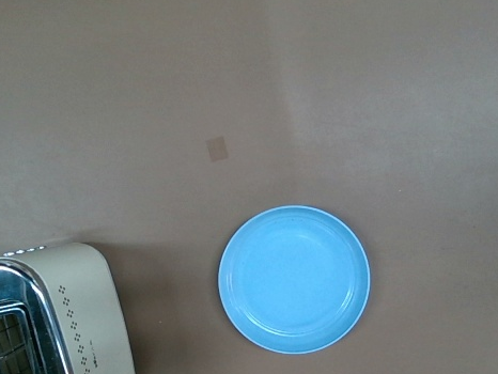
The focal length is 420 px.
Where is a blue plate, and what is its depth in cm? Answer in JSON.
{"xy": [295, 278], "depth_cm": 55.9}
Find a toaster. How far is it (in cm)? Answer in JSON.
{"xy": [93, 328], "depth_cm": 47.3}
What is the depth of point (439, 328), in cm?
56.8
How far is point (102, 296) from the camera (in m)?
0.516
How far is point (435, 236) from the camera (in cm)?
55.5
